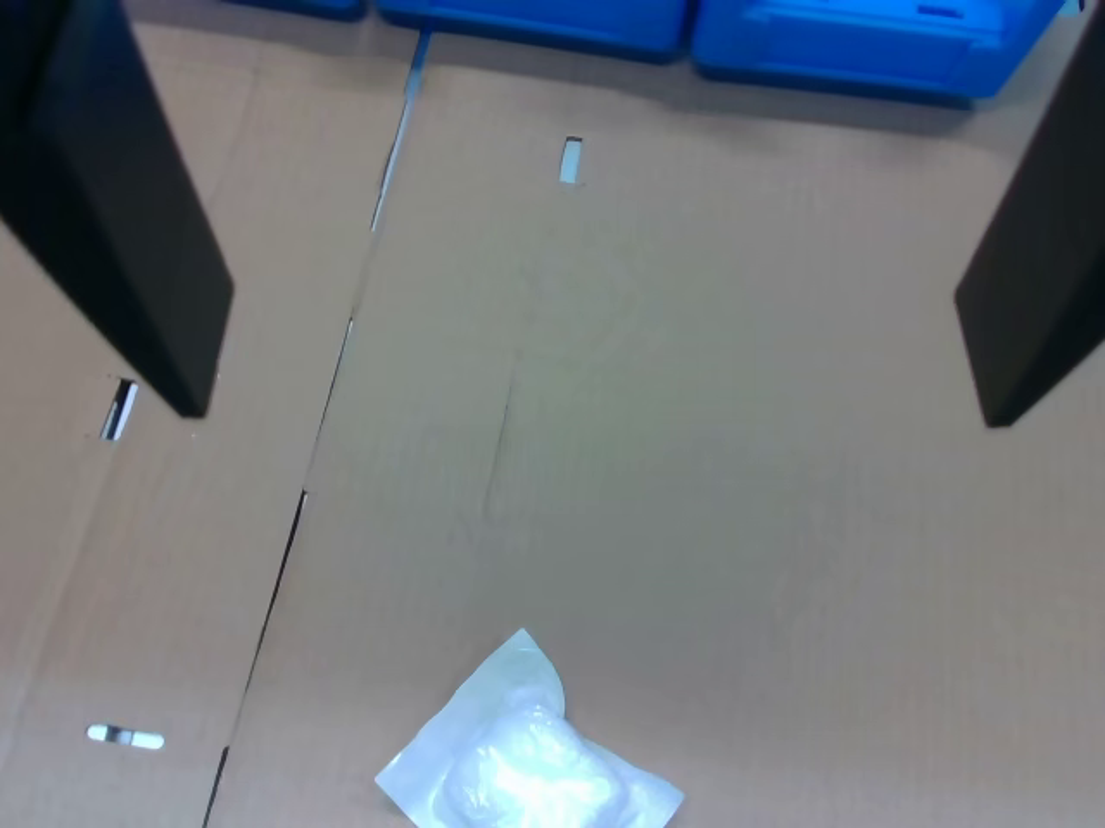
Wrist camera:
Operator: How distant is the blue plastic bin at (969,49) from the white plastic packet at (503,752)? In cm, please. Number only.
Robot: 37.0
